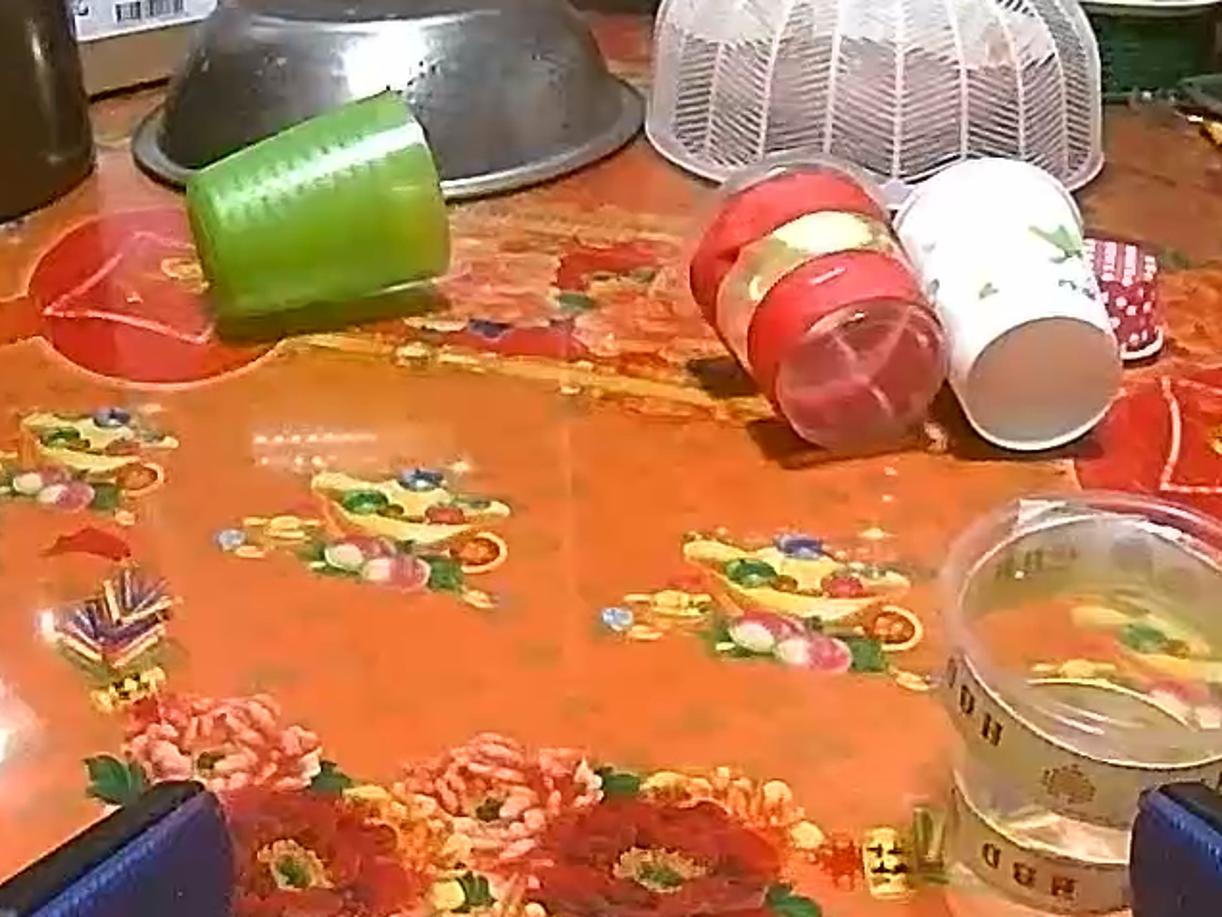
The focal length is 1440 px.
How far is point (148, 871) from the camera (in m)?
0.117
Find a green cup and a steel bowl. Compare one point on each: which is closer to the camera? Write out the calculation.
Green cup: at (319, 212), depth ~ 47.1 cm
Steel bowl: at (502, 74), depth ~ 62.5 cm
Compare the depths: 47.1 < 62.5
Answer: green cup
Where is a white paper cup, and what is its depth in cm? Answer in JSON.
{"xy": [992, 239], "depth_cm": 43.3}
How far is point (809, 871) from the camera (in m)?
0.297
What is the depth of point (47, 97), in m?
0.595
